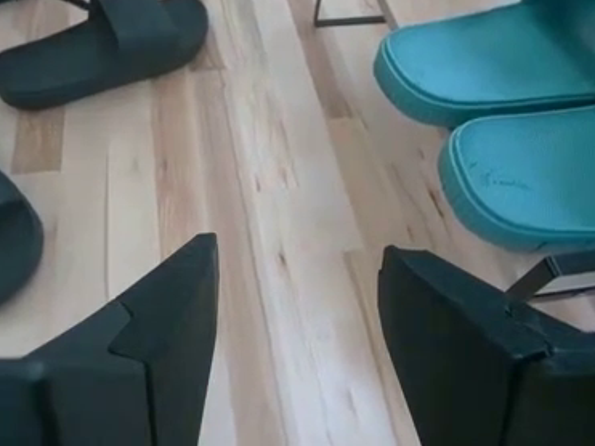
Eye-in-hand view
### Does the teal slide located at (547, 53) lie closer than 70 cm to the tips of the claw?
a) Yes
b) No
a

